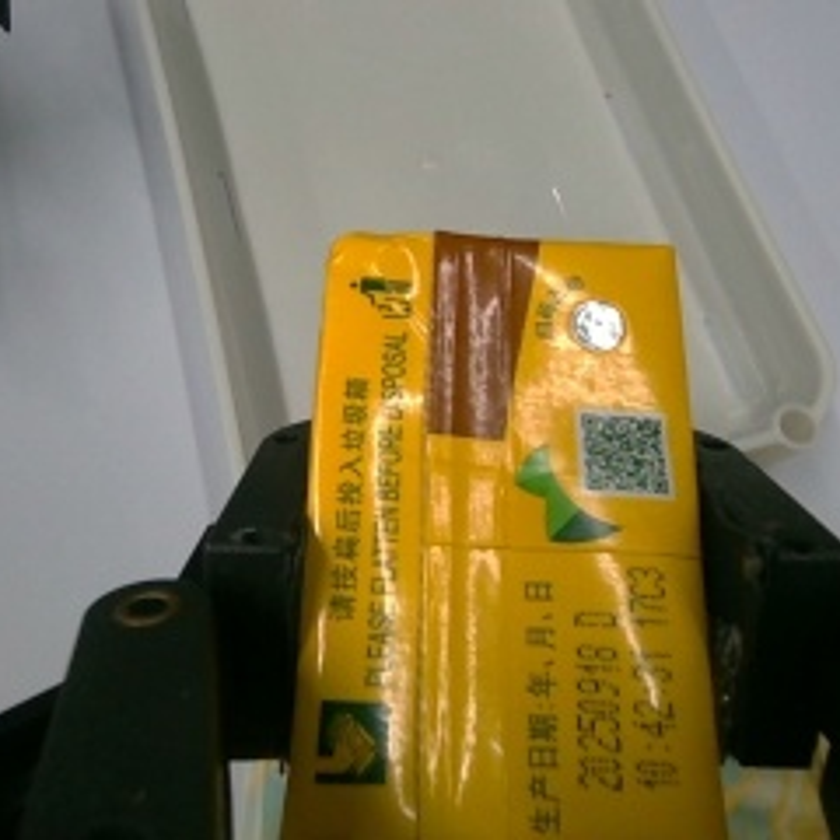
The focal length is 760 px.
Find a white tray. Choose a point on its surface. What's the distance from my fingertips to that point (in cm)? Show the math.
Where the fingertips would meet: pixel (475, 464), depth ≈ 11.2 cm
White tray: pixel (495, 117), depth ≈ 34.2 cm
Forward = object depth - fingertip depth = 34.2 - 11.2 = 23.0 cm
Right of the fingertips ≈ 2.7 cm
Down from the fingertips ≈ -14.3 cm
Distance = √(forward² + right² + down²) = √(23.0² + 2.7² + (-14.3)²) = 27.2 cm
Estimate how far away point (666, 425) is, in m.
0.081
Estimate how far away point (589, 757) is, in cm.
7.0
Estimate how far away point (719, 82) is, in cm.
35.4
